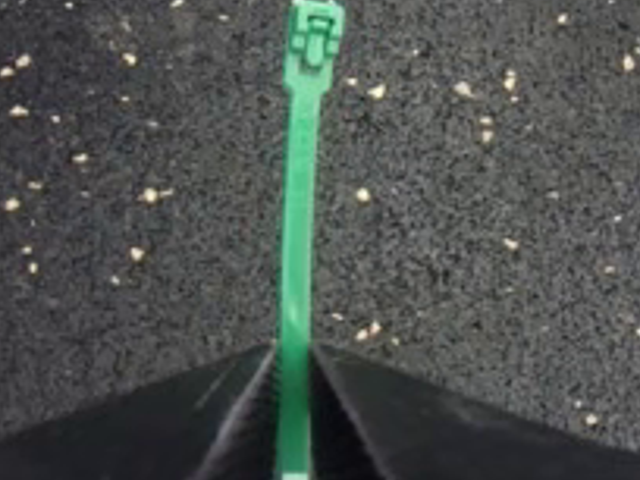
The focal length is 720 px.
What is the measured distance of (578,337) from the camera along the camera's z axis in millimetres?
234

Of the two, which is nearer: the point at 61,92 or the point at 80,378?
the point at 80,378

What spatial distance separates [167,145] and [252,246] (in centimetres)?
5.0

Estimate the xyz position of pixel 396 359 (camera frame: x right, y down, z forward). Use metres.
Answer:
(0.026, 0.040, 0.237)

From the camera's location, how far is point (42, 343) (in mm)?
245

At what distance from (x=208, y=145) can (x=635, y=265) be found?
161mm

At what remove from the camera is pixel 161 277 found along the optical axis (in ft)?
0.813

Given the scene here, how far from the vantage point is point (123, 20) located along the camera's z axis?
0.272 meters

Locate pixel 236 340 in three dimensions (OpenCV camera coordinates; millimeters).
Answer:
(-28, 35, 242)

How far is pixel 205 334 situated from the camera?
243 mm

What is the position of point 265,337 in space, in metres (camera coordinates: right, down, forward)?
(-0.019, 0.033, 0.241)

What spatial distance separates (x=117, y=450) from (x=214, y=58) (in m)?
0.228

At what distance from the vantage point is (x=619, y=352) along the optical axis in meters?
0.231

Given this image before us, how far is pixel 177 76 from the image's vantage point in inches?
10.43

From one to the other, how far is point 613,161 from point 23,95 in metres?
0.232

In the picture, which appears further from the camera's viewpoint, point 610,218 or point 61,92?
point 61,92

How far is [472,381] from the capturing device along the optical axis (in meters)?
0.233

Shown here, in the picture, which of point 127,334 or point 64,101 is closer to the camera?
point 127,334

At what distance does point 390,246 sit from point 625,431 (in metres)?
0.106

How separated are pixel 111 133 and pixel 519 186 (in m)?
0.152

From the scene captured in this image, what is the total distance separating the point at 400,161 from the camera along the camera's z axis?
25.1 centimetres
